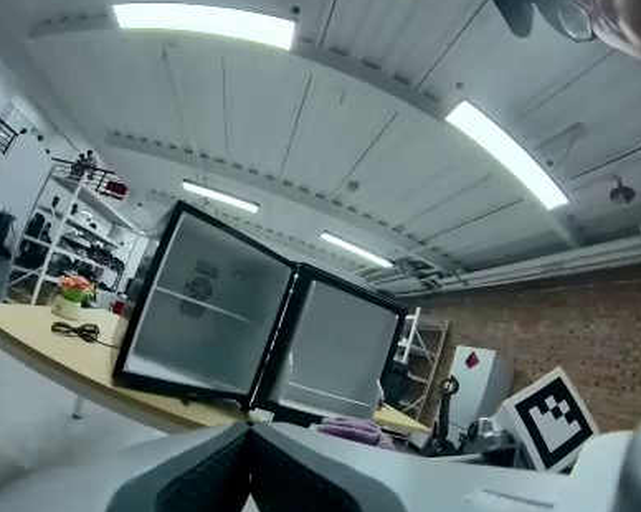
<question>Depth reading at the point at (x=61, y=203)?</question>
<answer>The scene depth at the point at (x=61, y=203) is 2.12 metres.</answer>
<question>Of the point at (x=25, y=296) and the point at (x=161, y=445), which sits deeper in the scene?</question>
<answer>Seen from the camera, of the point at (x=25, y=296) and the point at (x=161, y=445) the further one is the point at (x=25, y=296).</answer>
<question>Find the depth of the point at (x=137, y=151).</question>
<answer>The depth of the point at (x=137, y=151) is 2.87 metres.</answer>
<question>Camera-wise, the point at (x=260, y=147) or the point at (x=453, y=303), which is closer?</question>
<answer>In this photo, of the point at (x=260, y=147) and the point at (x=453, y=303), the one closer to the camera is the point at (x=260, y=147).</answer>
<question>What's the camera's distance to the point at (x=61, y=379)?</question>
<answer>The point at (x=61, y=379) sits 0.33 metres from the camera.</answer>
